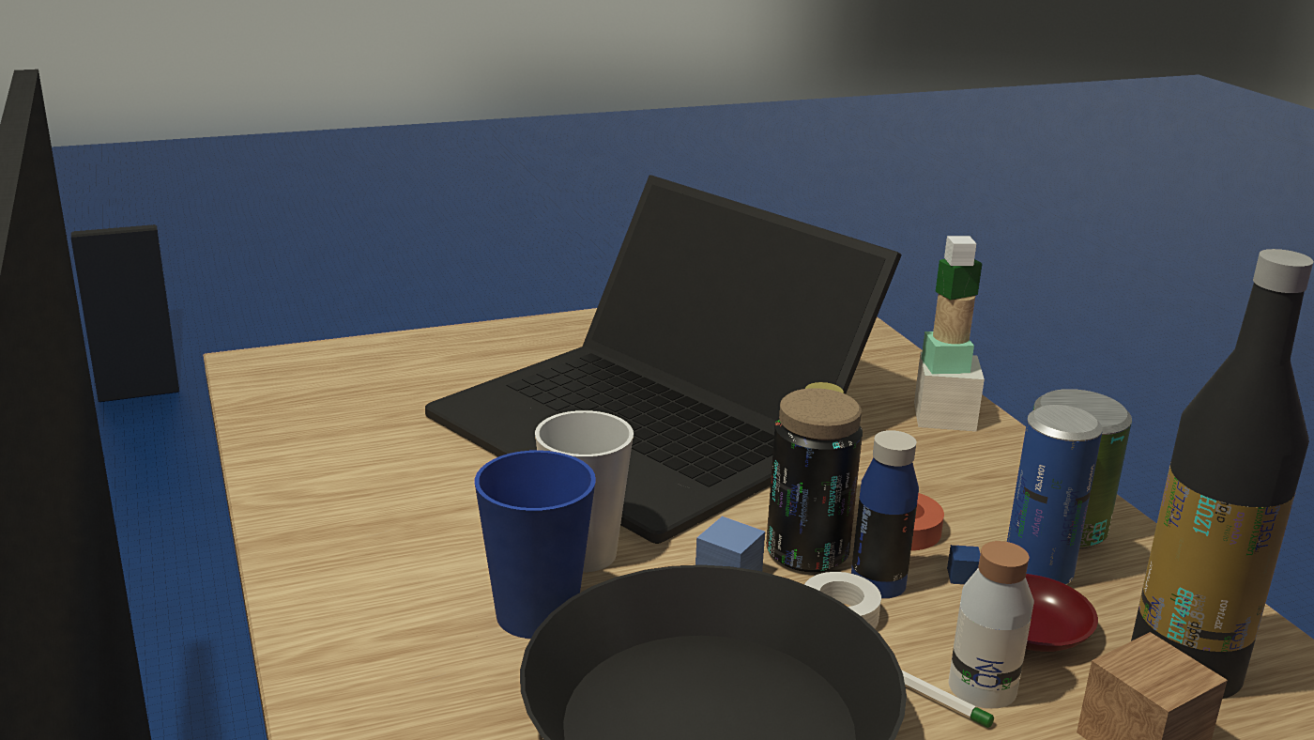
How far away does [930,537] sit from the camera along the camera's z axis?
1035 mm

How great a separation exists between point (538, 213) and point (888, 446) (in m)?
3.399

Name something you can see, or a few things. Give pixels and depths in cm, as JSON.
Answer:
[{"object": "block", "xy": [958, 280], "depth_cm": 117.8}]

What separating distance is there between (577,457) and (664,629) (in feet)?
0.446

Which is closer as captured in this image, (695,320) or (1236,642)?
(1236,642)

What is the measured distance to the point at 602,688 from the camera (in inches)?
33.99

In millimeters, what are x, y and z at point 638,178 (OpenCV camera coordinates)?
(-65, -675, 4625)

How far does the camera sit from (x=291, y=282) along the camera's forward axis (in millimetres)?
3629

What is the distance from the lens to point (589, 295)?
11.835ft

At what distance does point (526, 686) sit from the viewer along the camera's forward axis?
2.629ft

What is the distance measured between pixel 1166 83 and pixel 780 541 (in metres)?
6.042

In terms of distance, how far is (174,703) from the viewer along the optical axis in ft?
6.622

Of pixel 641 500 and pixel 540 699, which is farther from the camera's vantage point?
pixel 641 500

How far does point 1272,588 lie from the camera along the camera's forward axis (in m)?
2.399

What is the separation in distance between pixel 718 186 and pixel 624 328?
3.318 metres

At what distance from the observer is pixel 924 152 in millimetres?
5058

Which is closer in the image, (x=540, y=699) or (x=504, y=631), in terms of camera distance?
(x=540, y=699)

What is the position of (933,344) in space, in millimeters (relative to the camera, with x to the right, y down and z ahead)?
(254, -24, 1204)
